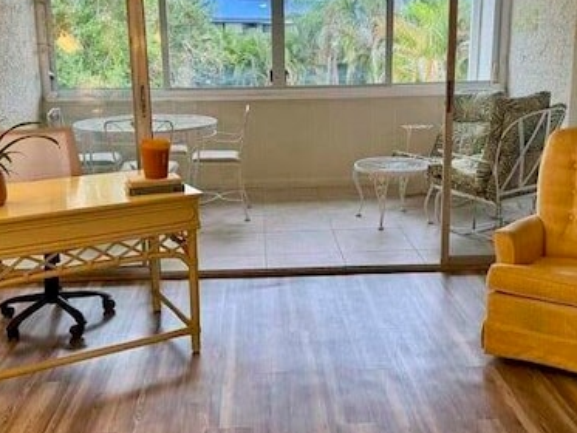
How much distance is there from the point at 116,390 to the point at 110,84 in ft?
6.06

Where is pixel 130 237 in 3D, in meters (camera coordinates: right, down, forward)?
(-0.67, 0.09, 2.77)

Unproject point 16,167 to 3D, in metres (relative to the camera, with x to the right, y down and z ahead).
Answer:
(-1.39, -0.25, 3.32)

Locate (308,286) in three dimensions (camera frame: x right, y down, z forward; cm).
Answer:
(12, 41, 389)

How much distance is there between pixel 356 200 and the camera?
5731 millimetres

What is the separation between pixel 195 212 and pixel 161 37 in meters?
2.44

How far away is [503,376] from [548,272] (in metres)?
0.48

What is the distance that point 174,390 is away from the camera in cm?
275

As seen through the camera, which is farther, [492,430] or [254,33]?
[254,33]

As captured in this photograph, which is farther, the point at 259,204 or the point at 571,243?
the point at 259,204

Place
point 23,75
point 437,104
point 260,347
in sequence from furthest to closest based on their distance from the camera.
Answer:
1. point 437,104
2. point 23,75
3. point 260,347

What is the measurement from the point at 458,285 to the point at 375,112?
2362 mm

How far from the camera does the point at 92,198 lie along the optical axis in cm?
276

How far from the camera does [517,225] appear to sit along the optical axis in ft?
9.84

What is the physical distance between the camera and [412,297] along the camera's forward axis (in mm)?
3695

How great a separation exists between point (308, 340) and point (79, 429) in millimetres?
1132

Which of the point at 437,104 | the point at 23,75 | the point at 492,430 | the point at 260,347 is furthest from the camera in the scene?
the point at 437,104

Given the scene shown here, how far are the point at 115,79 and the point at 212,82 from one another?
5.66ft

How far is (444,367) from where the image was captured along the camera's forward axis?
114 inches

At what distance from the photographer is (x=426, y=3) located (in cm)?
529

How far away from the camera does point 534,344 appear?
2.82m

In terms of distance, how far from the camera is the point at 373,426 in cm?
247

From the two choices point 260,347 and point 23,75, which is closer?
point 260,347
